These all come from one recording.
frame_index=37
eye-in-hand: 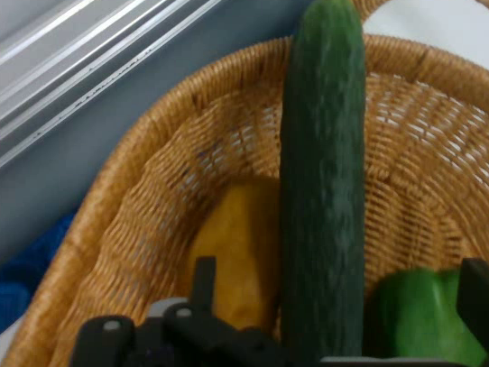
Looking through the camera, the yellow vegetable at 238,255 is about 262 mm away.
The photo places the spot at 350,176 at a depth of 236 mm.
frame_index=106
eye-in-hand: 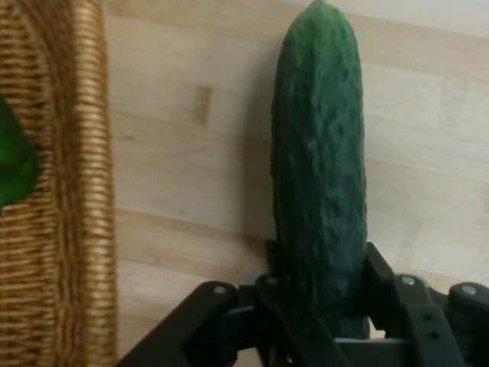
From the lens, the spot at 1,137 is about 193 mm away.
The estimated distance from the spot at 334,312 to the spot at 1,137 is 149 mm.
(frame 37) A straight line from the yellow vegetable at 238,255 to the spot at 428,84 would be 142 mm long.
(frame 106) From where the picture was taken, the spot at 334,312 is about 148 mm away.
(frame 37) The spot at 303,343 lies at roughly 227 mm from the camera.
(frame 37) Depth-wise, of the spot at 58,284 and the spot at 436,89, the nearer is the spot at 58,284.
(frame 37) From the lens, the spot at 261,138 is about 329 mm away.
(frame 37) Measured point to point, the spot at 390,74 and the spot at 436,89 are 26 mm apart.
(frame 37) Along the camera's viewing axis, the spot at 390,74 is 303 mm out.
